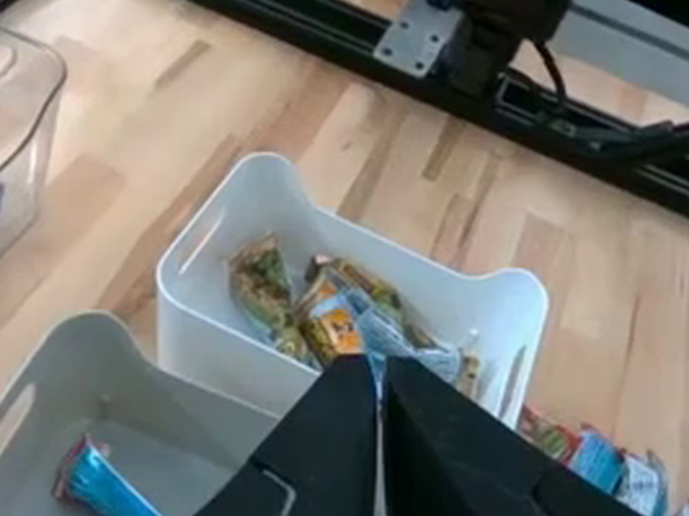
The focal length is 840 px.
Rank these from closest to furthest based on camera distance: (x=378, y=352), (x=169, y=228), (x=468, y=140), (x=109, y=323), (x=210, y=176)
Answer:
(x=109, y=323), (x=378, y=352), (x=169, y=228), (x=210, y=176), (x=468, y=140)

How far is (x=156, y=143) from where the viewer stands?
59.6 cm

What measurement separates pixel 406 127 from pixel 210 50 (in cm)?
17.5

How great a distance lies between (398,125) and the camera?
689 millimetres

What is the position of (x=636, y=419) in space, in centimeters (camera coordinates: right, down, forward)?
(18.5, 10.3, 54.5)

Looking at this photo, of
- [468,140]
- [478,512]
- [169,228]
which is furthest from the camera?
[468,140]

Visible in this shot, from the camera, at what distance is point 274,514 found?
0.214ft

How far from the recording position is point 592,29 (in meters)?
2.59

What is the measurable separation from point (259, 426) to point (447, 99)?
40.1cm

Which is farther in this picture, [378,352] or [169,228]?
[169,228]

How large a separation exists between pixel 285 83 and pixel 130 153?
161 millimetres

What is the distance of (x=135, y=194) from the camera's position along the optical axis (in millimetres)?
557

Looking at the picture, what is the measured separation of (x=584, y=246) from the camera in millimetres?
649

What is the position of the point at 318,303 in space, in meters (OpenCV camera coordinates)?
(-0.016, 0.026, 0.495)

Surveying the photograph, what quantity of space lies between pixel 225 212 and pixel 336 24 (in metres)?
0.32

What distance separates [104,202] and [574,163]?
15.38 inches

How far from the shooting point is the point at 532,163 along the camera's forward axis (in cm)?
70.5

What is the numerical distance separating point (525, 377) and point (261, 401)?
13.7 centimetres

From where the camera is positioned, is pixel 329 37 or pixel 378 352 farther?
pixel 329 37

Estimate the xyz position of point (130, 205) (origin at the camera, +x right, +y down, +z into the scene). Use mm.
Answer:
(-143, -36, 550)

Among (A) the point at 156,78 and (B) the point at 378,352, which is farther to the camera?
(A) the point at 156,78

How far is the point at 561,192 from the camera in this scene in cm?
68.7

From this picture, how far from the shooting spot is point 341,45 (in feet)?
2.35
